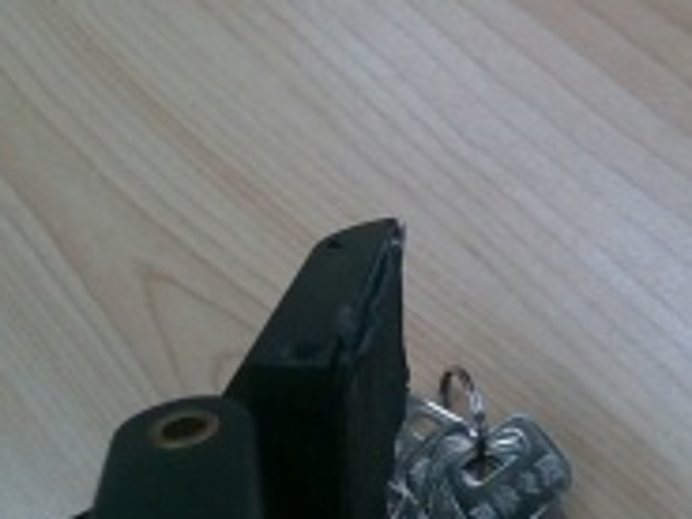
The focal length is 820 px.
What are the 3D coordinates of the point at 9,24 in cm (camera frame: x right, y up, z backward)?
(-8.9, 6.4, -24.1)

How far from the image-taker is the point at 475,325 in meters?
0.18

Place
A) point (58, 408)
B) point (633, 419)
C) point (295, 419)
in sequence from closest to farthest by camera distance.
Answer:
point (295, 419)
point (633, 419)
point (58, 408)

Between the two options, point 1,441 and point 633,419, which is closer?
point 633,419

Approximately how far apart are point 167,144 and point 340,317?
14.5cm

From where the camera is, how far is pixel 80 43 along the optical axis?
0.764ft

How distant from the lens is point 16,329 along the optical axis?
212 millimetres

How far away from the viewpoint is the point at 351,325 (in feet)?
0.26

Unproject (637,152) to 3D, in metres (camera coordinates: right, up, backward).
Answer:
(0.068, 0.025, -0.181)

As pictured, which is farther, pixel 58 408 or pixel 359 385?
pixel 58 408

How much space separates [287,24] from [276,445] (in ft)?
0.53

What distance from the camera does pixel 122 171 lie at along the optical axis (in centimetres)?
21.7

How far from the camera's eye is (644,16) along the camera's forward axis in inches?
7.48

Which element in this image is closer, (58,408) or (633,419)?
(633,419)

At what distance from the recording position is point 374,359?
8.4cm

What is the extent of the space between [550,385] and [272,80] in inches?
4.09

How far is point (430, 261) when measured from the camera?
188 millimetres

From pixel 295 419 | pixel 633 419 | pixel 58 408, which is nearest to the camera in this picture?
pixel 295 419

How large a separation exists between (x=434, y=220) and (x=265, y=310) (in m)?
0.04

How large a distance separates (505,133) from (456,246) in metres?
0.03

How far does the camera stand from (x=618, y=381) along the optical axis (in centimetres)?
16.8

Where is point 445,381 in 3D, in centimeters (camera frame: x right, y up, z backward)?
(2.2, -2.7, -17.8)
